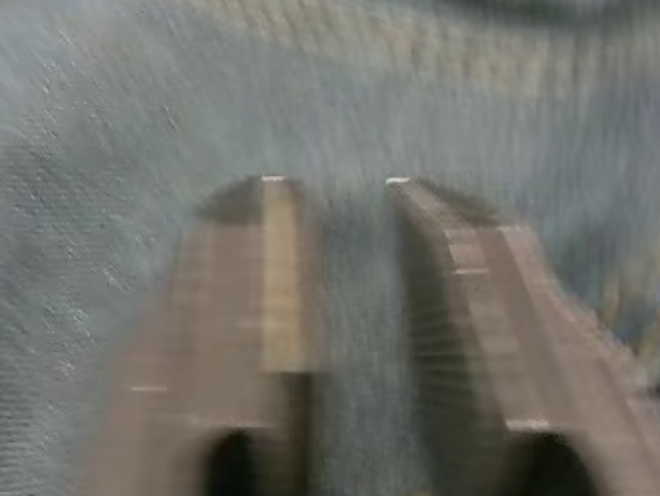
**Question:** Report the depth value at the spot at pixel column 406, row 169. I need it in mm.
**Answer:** 126mm

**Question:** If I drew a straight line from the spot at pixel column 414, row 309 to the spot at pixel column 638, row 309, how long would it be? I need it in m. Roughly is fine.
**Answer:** 0.04m

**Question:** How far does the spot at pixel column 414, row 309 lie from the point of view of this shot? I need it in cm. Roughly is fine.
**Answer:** 8cm

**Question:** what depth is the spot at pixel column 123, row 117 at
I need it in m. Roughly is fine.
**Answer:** 0.13m

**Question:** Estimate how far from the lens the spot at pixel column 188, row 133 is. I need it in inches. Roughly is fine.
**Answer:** 5in

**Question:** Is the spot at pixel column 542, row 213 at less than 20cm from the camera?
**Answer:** yes

